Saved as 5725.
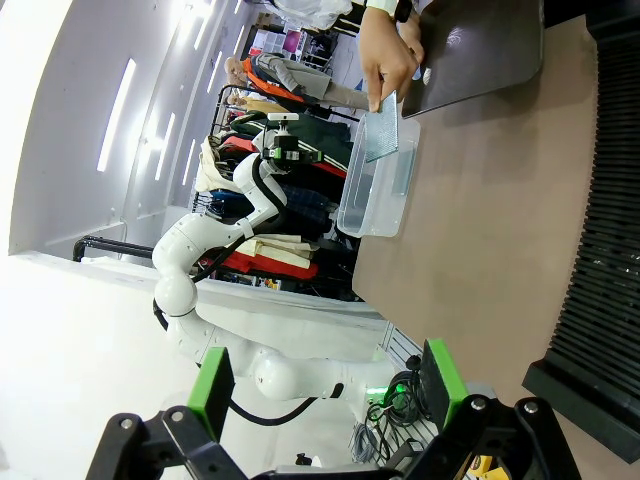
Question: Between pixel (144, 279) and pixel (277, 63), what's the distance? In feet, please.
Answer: 7.3 feet

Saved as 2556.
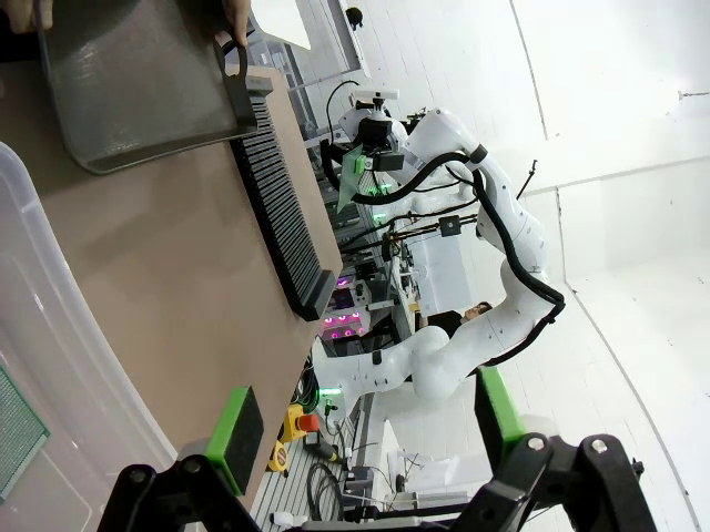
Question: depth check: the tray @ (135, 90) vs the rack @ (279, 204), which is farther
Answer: the rack

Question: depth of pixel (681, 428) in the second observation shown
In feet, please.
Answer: 7.5 feet

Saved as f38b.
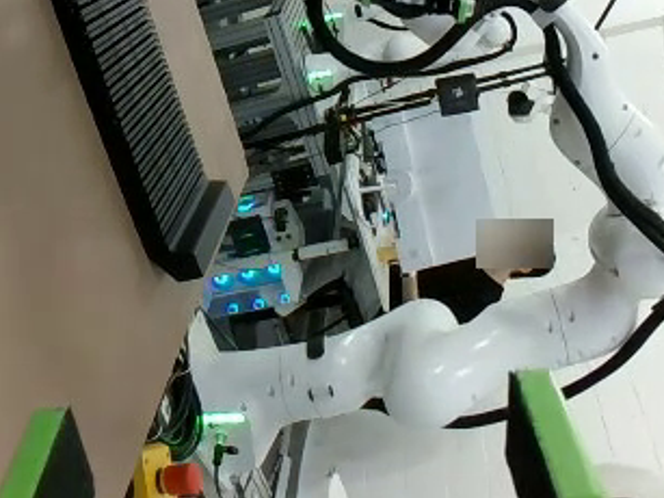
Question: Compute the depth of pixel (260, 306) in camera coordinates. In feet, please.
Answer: 9.8 feet

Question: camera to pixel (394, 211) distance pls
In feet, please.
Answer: 9.4 feet

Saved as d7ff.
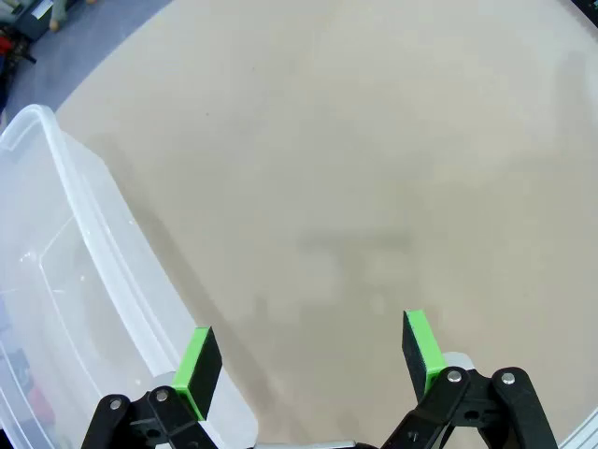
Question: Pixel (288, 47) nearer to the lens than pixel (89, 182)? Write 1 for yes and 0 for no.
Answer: 0

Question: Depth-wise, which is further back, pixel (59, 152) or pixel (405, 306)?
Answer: pixel (405, 306)

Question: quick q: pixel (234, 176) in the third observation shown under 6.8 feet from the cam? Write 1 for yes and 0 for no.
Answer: 1

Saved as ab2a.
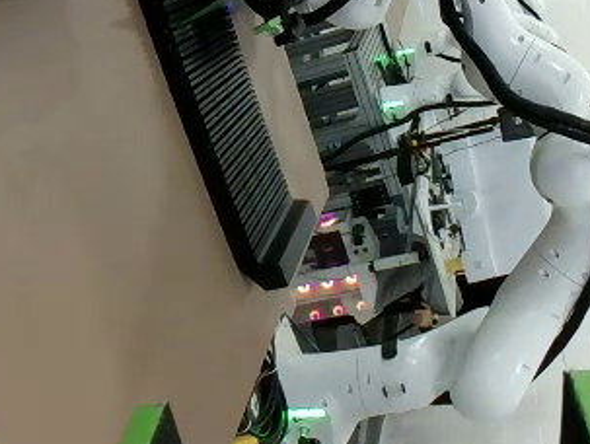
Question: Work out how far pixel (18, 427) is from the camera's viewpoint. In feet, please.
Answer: 1.3 feet

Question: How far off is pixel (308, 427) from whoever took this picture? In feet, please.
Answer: 3.5 feet

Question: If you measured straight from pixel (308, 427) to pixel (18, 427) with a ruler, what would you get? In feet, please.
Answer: 2.3 feet

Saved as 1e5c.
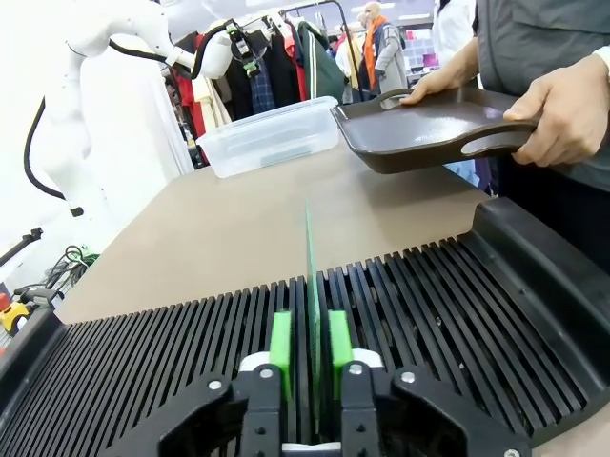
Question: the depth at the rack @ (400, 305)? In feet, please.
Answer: 0.7 feet

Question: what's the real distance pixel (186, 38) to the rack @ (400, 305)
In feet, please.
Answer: 7.0 feet

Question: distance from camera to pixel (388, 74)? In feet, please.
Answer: 9.5 feet

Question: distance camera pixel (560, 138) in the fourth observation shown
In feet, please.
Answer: 0.7 feet

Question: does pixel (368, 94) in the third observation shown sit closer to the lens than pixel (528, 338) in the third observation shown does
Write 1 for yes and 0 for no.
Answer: 0

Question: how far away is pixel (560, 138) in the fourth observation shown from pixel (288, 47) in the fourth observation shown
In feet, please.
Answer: 0.8 feet

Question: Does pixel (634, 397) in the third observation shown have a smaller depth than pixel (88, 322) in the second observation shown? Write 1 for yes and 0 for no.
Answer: 0

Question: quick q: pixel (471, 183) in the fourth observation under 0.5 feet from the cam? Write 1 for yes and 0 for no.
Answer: 0

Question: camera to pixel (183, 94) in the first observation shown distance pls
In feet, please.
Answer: 17.3 feet

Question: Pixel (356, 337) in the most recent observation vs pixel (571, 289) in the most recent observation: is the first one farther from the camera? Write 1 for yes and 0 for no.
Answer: 1

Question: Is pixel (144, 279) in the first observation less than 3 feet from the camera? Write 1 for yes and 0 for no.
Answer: 0

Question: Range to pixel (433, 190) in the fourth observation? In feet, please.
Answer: 0.8 feet

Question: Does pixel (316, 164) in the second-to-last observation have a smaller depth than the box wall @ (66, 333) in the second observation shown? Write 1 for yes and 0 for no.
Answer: 0

